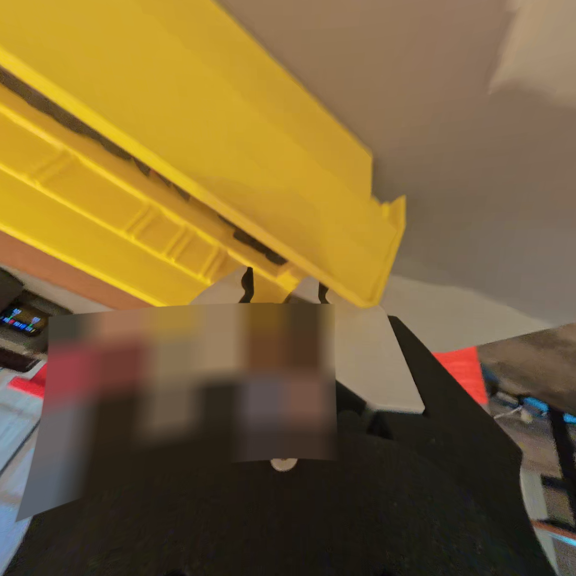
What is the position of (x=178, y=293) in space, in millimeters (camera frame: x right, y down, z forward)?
(-59, 3, 132)

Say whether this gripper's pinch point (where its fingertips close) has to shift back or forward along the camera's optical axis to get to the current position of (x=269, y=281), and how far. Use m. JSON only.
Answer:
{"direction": "forward", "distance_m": 0.022}

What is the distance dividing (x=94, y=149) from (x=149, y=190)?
3.2 cm

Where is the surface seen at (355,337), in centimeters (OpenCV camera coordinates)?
(2.3, 1.7, 8.3)

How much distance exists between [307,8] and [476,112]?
3.29 inches

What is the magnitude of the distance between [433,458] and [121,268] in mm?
142

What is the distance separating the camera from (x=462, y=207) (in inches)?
5.57

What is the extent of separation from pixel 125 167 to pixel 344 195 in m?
0.120

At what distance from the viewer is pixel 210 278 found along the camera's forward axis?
0.460 feet

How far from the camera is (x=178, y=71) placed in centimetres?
7.2

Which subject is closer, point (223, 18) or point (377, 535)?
point (377, 535)

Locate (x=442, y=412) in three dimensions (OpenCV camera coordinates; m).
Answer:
(0.039, 0.031, 0.061)

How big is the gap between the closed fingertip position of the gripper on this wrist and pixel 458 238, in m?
0.116

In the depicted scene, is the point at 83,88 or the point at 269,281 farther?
the point at 269,281

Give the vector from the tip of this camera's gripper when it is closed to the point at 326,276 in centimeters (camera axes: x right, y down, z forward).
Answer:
(1.4, 0.5, -6.1)

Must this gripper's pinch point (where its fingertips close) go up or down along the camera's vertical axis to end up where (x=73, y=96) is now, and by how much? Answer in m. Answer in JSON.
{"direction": "up", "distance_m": 0.034}

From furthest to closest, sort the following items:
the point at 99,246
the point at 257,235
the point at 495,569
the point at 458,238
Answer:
the point at 458,238, the point at 99,246, the point at 257,235, the point at 495,569

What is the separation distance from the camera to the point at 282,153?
0.087 metres

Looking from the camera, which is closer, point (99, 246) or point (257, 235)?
point (257, 235)

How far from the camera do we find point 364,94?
0.114 m

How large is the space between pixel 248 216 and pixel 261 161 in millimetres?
22

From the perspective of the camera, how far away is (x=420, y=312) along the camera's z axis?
23.6cm

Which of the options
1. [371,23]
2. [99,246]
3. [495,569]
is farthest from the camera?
[99,246]

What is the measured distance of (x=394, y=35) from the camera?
9.6cm

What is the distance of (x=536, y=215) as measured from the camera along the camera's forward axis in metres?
0.133

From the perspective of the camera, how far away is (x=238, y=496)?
4.3 centimetres
